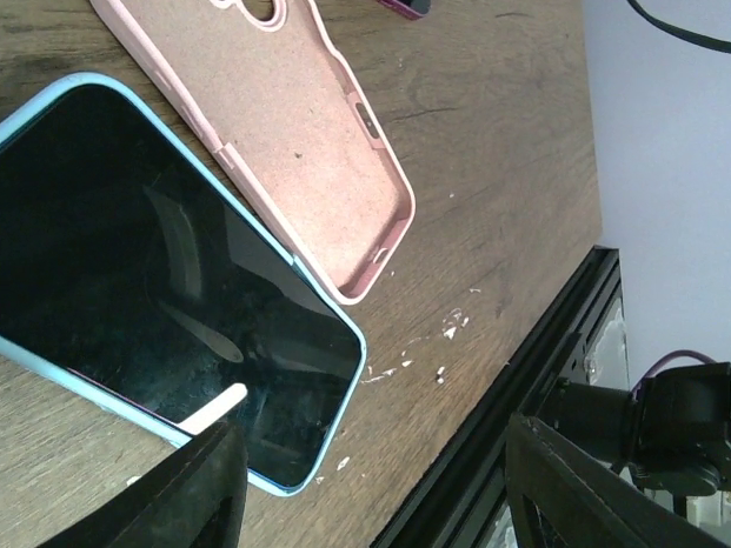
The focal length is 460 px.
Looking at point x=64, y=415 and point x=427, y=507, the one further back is point x=427, y=507.
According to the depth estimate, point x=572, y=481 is 6 cm from the camera.
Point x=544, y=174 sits 42 cm from the camera.
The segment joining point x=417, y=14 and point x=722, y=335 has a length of 60 cm.
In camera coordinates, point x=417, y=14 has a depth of 25 cm.
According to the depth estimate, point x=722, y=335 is 59 cm from the camera.
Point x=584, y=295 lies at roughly 52 cm from the camera.
